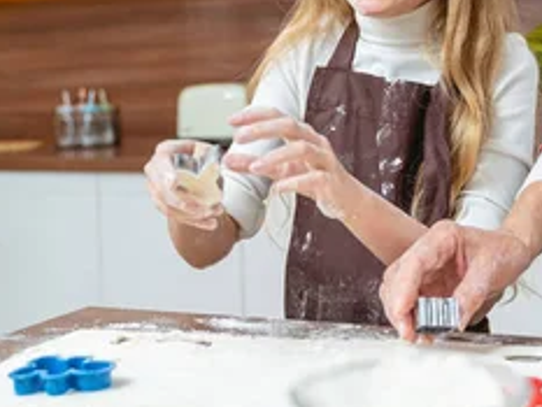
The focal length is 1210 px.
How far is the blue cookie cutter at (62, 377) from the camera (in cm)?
99.5
